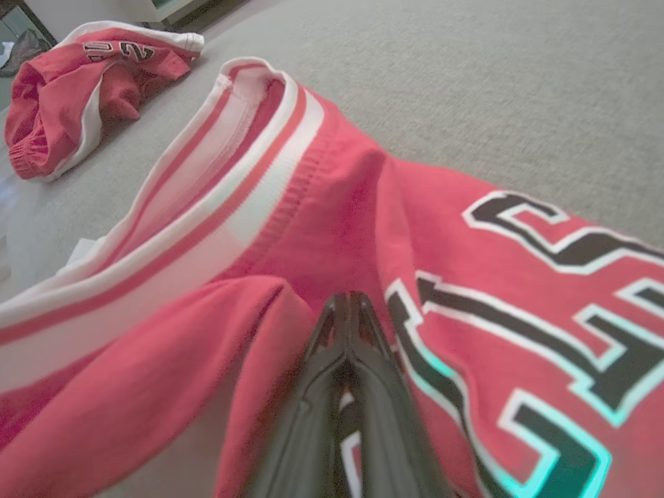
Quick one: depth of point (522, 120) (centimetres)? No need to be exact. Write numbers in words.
Sixteen centimetres.

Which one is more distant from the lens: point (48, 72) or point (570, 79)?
Point (48, 72).

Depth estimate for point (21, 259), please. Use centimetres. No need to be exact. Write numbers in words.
Twenty-nine centimetres.

